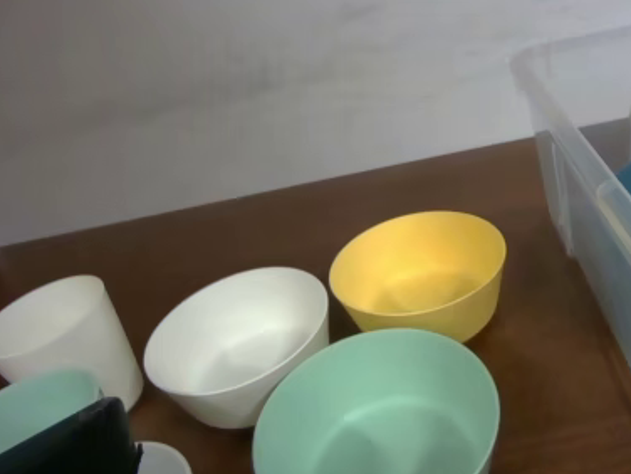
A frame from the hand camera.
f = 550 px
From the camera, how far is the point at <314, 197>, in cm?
61.1 centimetres.
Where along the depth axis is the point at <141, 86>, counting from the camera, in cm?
62.4 centimetres.
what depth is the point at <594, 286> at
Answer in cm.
33.8 centimetres.
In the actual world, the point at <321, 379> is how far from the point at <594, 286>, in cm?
18.9 centimetres.
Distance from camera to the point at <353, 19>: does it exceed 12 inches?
Yes.
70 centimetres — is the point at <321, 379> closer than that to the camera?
Yes.
